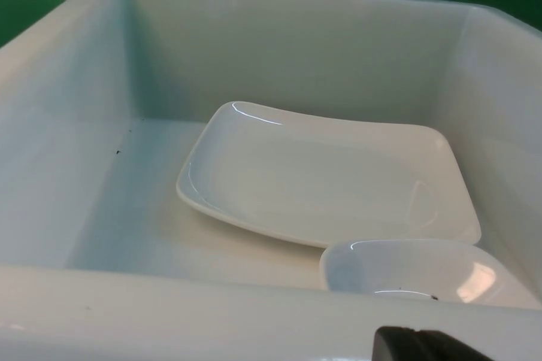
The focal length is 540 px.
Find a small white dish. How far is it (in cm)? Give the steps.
Pixel: (321, 181)
Edges: (186, 161), (470, 200)
Size in pixels = sqrt((470 - 186)^2 + (200 - 161)^2) = 287 px
Actual size ≈ 24.1 cm
Distance from the camera = focal length * actual size / size in pixels = 540 * 24.1 / 287 = 45.3 cm
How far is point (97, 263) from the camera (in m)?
0.372
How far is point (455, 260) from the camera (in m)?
0.349
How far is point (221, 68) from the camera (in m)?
0.573
